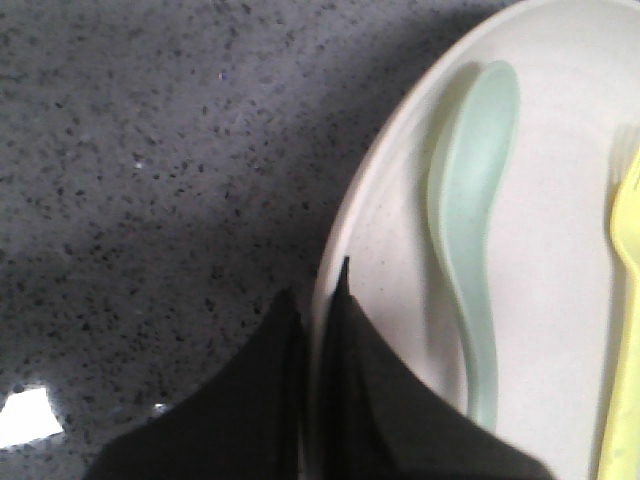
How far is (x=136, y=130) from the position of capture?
0.16m

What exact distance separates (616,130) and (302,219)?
0.13 m

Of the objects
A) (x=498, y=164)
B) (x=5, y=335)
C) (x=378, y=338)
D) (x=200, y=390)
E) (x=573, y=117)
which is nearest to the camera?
(x=200, y=390)

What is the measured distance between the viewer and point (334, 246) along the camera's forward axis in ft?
0.39

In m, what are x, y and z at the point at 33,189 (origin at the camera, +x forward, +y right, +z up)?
(0.148, -0.086, 0.008)

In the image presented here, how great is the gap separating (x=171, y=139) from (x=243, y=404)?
109 millimetres

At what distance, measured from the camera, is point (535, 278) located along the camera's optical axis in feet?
0.61

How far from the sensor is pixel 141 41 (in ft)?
0.52

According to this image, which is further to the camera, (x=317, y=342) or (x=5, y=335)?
(x=5, y=335)

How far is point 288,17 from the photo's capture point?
0.17 m

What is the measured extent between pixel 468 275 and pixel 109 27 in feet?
0.47

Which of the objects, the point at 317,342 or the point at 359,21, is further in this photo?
the point at 359,21

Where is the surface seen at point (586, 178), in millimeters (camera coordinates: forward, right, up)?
(194, 104, 15)

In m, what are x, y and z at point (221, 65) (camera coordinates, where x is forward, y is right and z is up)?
(0.165, -0.033, 0.051)

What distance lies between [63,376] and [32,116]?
7.9 centimetres

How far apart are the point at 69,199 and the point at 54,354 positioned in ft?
0.15

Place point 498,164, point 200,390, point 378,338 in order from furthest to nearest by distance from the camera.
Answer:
point 498,164 → point 378,338 → point 200,390

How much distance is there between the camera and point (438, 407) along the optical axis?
0.07m

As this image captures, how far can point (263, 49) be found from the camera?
0.17 m

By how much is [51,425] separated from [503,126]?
170mm

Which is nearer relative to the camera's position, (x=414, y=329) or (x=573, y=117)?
(x=414, y=329)

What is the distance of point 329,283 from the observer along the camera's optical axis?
116 millimetres

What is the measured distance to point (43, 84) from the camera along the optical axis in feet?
0.49
